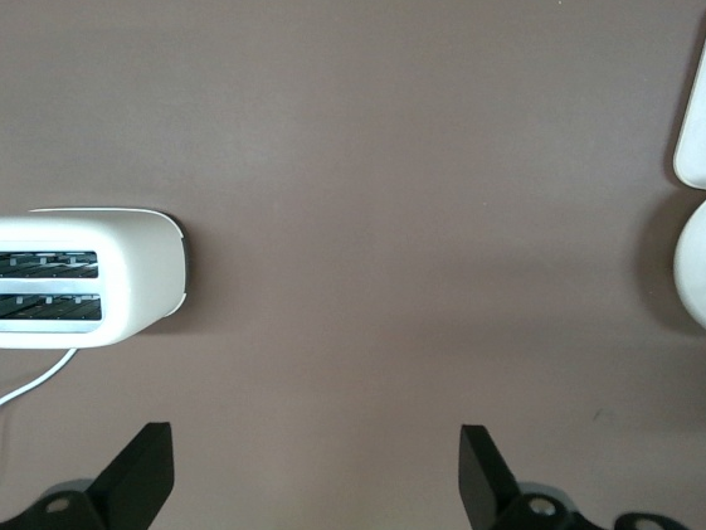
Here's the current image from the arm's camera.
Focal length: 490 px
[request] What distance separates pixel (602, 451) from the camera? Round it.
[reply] 64 centimeters
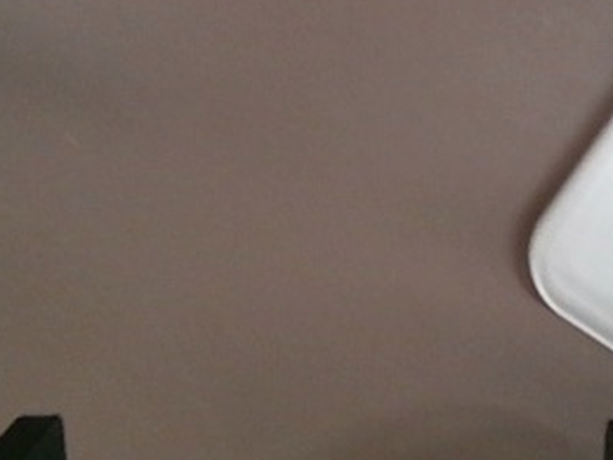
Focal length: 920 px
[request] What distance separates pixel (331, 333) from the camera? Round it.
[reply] 46 centimeters
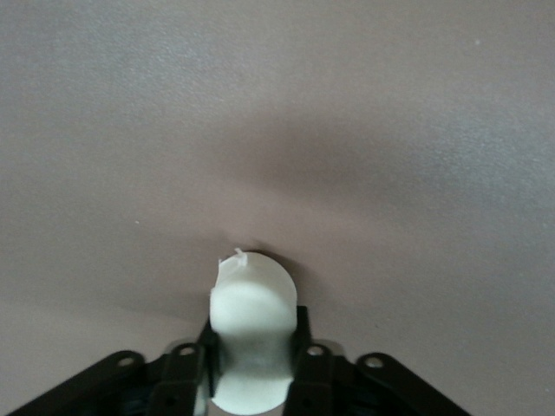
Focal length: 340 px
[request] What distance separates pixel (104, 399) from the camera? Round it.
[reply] 10 centimeters
